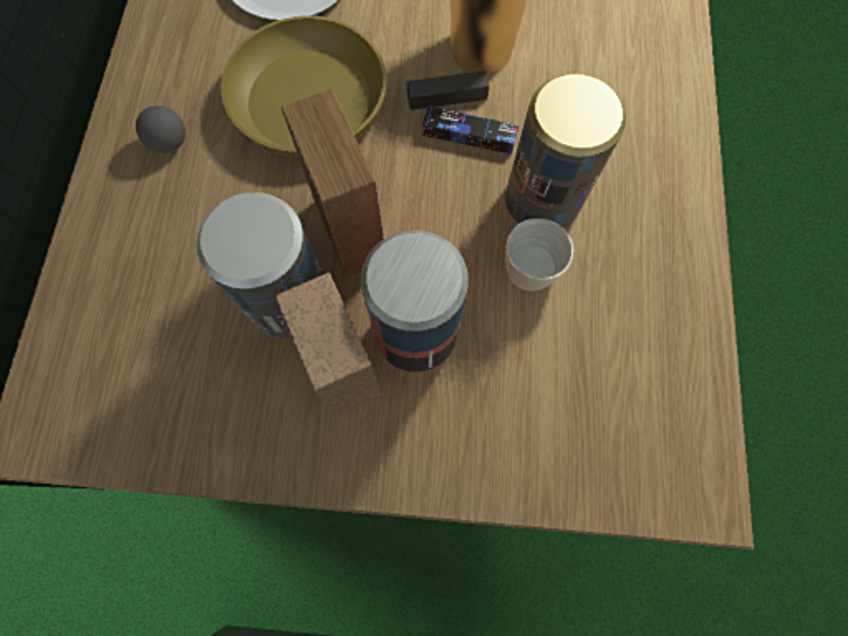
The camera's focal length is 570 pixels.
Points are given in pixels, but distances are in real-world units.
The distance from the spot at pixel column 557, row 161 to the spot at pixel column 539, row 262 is 10.8 cm.
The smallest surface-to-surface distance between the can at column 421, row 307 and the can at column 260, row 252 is 4.1 cm.
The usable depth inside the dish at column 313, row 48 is 2.4 cm.
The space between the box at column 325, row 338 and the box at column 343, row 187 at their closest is 3.8 cm.
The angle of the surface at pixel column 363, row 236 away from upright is 0 degrees.
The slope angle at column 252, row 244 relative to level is 0 degrees.
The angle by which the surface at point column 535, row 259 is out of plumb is 90 degrees.
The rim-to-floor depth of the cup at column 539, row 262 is 3.6 cm.
